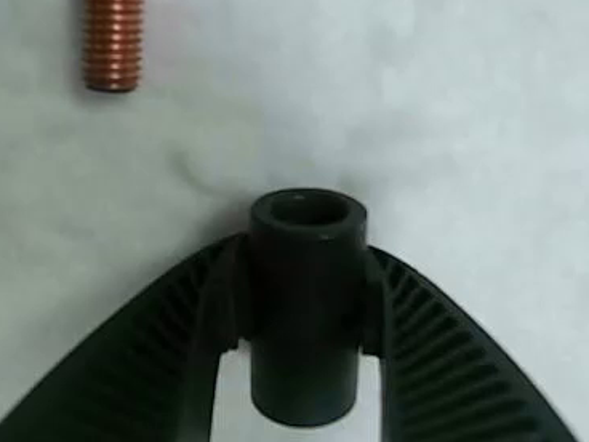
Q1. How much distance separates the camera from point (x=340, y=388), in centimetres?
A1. roughly 12.6 centimetres

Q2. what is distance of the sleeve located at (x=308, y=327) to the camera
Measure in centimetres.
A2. roughly 12.0 centimetres

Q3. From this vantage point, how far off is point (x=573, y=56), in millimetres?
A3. roughly 120 millimetres

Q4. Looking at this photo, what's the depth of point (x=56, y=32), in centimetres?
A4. roughly 12.1 centimetres

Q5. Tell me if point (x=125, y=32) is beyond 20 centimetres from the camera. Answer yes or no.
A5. no

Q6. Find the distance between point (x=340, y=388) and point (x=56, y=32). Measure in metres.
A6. roughly 0.077 metres

